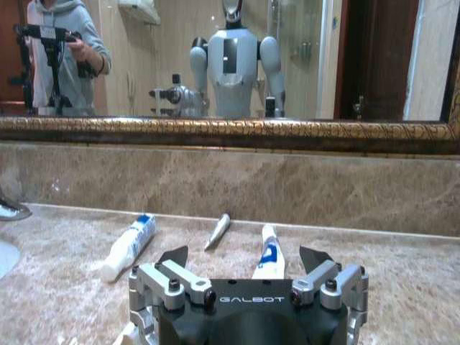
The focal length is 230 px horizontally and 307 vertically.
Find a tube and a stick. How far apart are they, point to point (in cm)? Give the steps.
Tube: pixel (129, 246), depth ~ 39.5 cm
Stick: pixel (217, 230), depth ~ 46.9 cm
Gap in the image plane ~ 14.5 cm
Depth gap = 46.9 - 39.5 = 7.4 cm
Total distance = sqrt(gap in the image plane**2 + depth gap**2) = sqrt(14.5**2 + 7.4**2) = 16.3 cm
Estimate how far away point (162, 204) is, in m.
0.57
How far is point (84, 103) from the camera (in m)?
1.48
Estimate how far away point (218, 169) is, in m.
0.54
